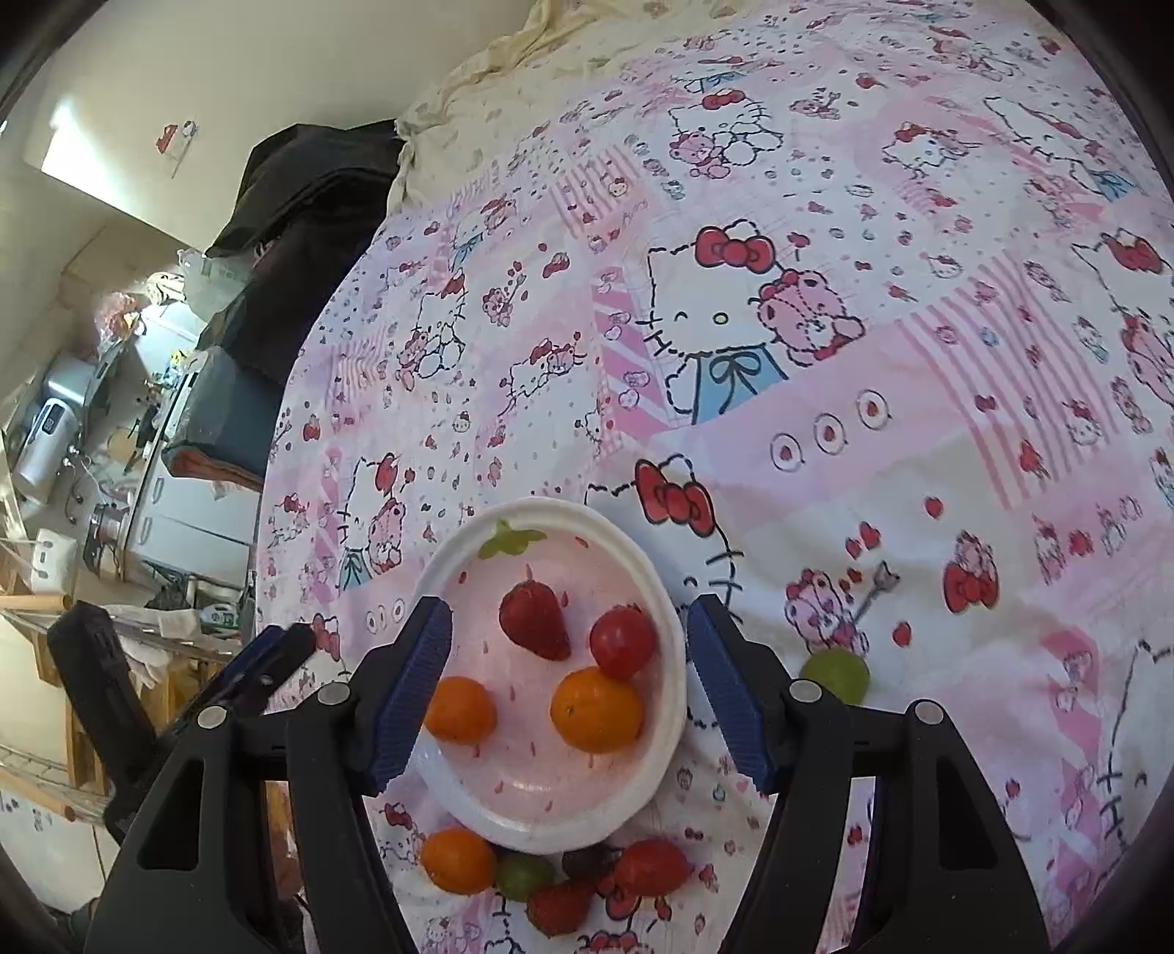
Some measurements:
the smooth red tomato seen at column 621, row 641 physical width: 31 mm.
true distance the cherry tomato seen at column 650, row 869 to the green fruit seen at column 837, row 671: 117 mm.
